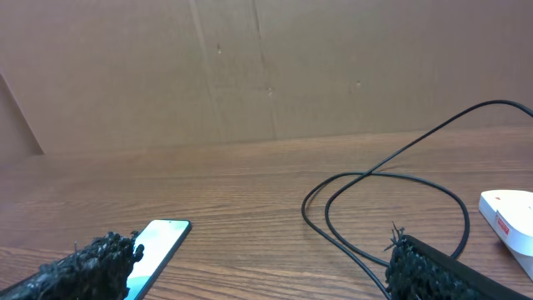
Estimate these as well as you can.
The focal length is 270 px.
Q1. I'm aiming for the white adapter at [508, 222]: left or right from here?
A1. right

Q2. Need depth of the white adapter at [508, 222] from the camera. I need it in centimetres.
A2. 25.6

